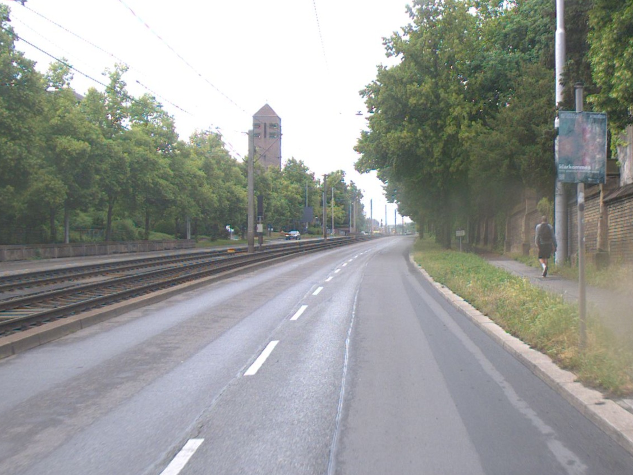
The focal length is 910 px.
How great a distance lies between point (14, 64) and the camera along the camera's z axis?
48.6 m

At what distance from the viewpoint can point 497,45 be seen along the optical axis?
57.6m

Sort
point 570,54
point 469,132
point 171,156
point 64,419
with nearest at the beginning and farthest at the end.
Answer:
1. point 64,419
2. point 570,54
3. point 469,132
4. point 171,156

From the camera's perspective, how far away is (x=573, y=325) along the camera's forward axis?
11.4 metres

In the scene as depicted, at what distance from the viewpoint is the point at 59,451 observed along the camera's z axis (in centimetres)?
682

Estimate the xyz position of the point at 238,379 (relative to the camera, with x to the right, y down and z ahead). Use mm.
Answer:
(-832, 1459, 9927)

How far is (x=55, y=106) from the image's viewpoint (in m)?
58.8

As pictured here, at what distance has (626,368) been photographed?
28.3ft

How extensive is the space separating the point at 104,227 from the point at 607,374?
76.0m

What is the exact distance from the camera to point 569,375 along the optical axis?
30.1 feet

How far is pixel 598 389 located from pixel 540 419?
3.33 feet

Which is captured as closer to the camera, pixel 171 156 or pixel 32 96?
pixel 32 96

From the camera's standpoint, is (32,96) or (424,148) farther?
(424,148)

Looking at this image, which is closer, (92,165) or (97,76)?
(92,165)

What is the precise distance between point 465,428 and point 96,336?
26.7ft

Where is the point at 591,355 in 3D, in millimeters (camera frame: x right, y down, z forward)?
(2994, 1227, 9664)

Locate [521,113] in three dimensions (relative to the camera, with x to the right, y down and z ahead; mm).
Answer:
(10993, -6334, 47856)

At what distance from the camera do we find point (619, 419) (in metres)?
7.05

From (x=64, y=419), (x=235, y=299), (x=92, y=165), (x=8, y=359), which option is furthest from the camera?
(x=92, y=165)

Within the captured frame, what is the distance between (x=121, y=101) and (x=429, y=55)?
82.8ft

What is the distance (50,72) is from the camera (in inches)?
2325

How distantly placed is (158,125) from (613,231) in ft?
199

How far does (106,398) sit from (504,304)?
1001 centimetres
